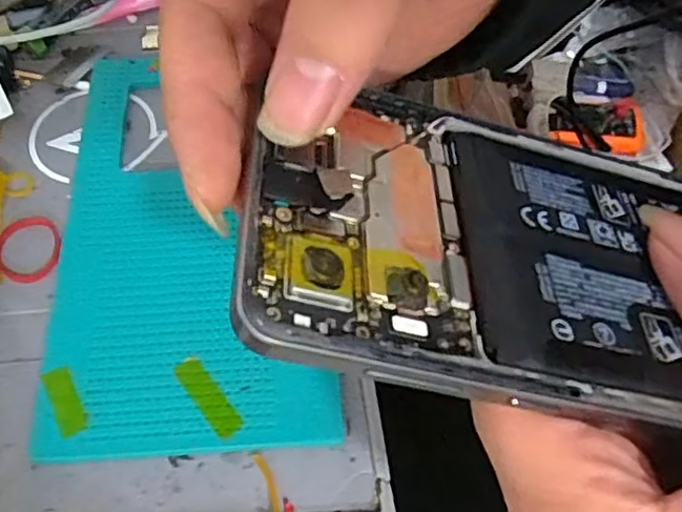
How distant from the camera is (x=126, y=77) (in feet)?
1.002

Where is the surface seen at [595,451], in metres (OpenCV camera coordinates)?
(0.047, 0.036, 0.137)

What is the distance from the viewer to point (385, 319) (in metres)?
0.130

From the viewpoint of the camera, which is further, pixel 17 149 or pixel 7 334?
pixel 17 149

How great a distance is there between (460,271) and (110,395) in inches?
5.82

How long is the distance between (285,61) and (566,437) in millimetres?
93

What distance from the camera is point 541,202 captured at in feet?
0.536

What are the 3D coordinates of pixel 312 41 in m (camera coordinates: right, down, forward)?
(-0.006, -0.044, 0.123)

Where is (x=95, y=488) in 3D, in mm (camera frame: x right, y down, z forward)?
(-86, 79, 219)

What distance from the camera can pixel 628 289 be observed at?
0.520 feet

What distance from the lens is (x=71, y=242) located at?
260mm

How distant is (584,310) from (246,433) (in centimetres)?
12.8

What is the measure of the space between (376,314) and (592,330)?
0.049m

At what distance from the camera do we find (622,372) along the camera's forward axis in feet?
0.474

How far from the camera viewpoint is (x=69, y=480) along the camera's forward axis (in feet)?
0.720

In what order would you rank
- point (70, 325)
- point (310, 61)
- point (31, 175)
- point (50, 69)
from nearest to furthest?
point (310, 61), point (70, 325), point (31, 175), point (50, 69)

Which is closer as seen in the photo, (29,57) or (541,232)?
(541,232)

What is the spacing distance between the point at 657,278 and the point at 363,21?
3.69 inches

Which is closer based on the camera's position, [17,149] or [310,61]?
[310,61]

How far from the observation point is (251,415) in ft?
0.762

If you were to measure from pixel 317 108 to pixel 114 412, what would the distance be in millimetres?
153

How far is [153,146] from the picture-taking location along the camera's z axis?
0.953 ft

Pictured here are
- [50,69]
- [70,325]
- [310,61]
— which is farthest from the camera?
[50,69]
